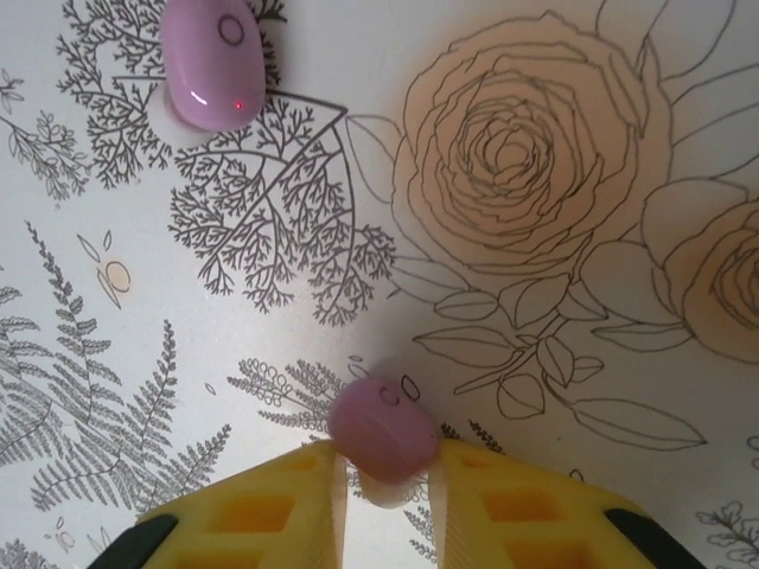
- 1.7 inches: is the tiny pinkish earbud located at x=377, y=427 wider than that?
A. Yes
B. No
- B.
